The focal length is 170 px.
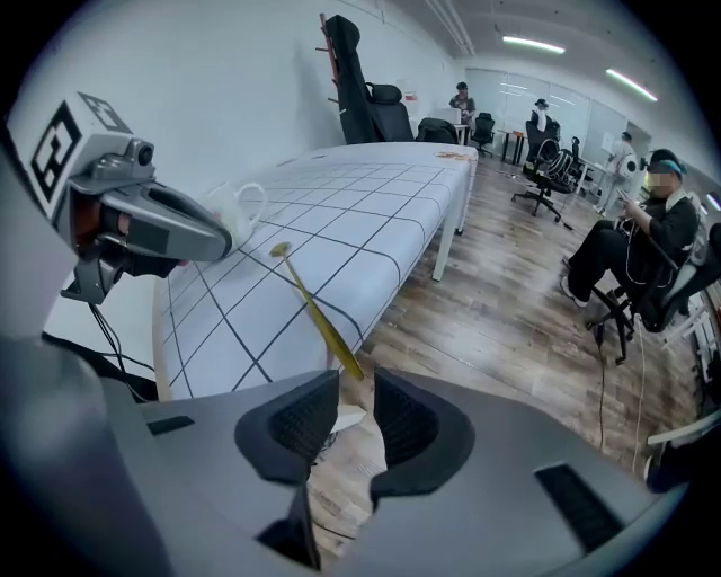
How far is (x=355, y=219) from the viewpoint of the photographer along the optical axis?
20.4cm

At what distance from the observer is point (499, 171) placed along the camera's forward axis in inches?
89.37

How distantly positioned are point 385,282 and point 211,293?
0.660ft

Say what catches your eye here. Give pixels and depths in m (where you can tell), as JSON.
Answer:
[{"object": "spoon", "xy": [311, 303], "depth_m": 0.130}, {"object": "black chair", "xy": [362, 97]}]

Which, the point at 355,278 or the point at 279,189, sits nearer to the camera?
the point at 355,278

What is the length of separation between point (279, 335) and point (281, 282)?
0.057m

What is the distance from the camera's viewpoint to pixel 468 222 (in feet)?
4.593

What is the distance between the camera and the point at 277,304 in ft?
0.447

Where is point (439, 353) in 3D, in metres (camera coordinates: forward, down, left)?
(0.776, 0.344, -0.406)

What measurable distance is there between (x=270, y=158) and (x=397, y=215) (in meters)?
1.091

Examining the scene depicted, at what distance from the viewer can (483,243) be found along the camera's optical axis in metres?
1.195

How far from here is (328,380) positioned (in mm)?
94

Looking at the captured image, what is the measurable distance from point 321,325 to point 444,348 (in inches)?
34.00

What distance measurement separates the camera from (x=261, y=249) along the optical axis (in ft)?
0.662

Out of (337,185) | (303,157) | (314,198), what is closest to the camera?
(314,198)

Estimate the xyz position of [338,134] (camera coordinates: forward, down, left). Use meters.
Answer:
(1.078, -1.191, 0.164)

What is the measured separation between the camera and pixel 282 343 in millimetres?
113
